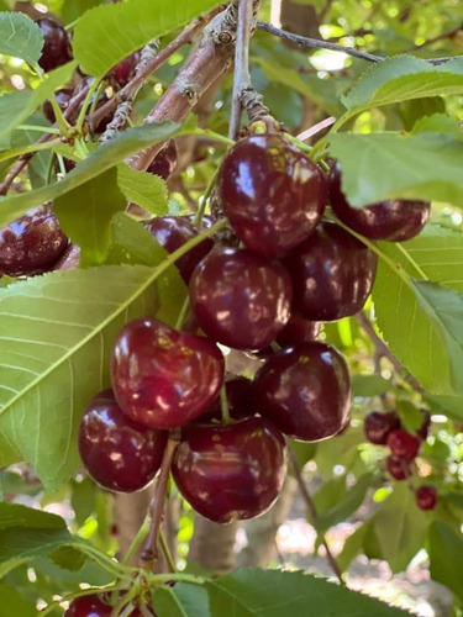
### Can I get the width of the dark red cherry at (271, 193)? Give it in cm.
2.5 cm.

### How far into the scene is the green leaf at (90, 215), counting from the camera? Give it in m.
0.312 m.

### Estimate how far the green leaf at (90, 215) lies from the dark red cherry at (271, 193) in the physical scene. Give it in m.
0.053 m.

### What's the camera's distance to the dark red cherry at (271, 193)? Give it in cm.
28.9 cm.

